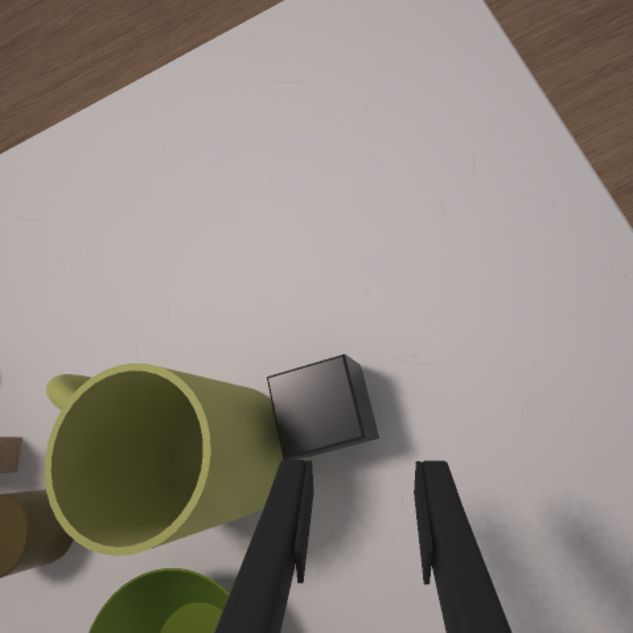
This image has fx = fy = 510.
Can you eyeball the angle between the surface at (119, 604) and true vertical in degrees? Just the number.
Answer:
38
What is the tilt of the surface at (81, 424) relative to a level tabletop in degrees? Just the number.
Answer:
90
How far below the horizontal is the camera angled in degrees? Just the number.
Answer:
69
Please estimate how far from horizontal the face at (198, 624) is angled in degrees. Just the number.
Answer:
0
